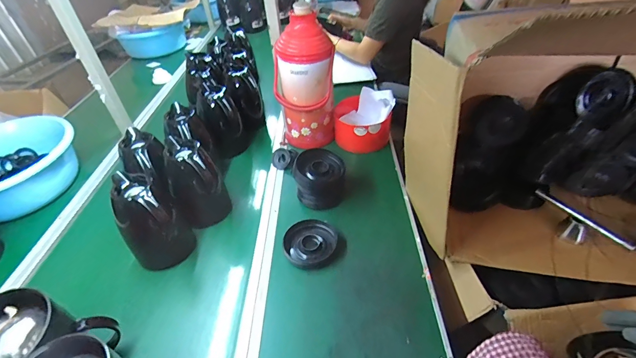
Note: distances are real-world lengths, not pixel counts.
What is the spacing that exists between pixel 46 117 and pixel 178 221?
0.69 m

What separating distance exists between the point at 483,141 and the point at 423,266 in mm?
407

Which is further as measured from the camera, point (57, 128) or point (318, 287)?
point (57, 128)

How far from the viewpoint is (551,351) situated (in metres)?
0.63

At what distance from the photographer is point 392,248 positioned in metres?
0.73

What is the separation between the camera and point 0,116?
133.9cm

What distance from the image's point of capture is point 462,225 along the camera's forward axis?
2.541 feet

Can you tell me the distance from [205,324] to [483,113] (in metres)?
0.84

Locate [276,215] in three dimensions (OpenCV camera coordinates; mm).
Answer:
(-104, 92, 821)

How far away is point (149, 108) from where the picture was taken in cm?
138.6

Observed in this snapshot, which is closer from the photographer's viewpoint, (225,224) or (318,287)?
(318,287)

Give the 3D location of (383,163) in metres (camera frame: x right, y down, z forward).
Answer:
(0.192, -0.046, 0.962)

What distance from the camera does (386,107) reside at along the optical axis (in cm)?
100.1

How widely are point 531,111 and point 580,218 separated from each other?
28.5 centimetres

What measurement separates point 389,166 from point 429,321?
1.491 feet

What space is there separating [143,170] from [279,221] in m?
0.33

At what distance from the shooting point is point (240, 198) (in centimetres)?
92.3

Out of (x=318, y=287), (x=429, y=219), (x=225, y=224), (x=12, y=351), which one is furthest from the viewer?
(x=225, y=224)

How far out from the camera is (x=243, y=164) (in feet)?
3.36

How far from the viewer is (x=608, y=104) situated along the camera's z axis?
72.9 cm

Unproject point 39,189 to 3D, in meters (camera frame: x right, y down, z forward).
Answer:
(-0.745, 0.029, 0.871)

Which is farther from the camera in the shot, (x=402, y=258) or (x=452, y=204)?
(x=452, y=204)

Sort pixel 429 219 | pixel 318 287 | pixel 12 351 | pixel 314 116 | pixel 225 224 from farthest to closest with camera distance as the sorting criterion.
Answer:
1. pixel 314 116
2. pixel 225 224
3. pixel 429 219
4. pixel 318 287
5. pixel 12 351
